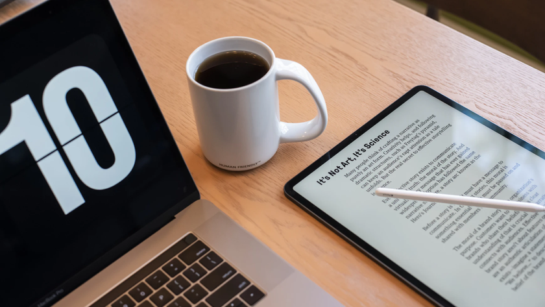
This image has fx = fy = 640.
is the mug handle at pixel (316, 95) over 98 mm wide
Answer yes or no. no
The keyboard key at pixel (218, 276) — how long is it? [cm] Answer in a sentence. At its longest, the keyboard key at pixel (218, 276) measures roughly 2.7 cm.
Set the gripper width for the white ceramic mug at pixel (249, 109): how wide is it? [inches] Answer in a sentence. Measured across, the white ceramic mug at pixel (249, 109) comes to 4.8 in.
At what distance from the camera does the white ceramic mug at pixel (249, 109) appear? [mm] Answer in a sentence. The range from the camera to the white ceramic mug at pixel (249, 109) is 531 mm.
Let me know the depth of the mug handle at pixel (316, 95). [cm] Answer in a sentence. In this image, the depth of the mug handle at pixel (316, 95) is roughly 54.6 cm.
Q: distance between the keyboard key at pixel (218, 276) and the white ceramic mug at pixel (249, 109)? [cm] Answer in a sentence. The Euclidean distance from the keyboard key at pixel (218, 276) to the white ceramic mug at pixel (249, 109) measures 13.9 cm.
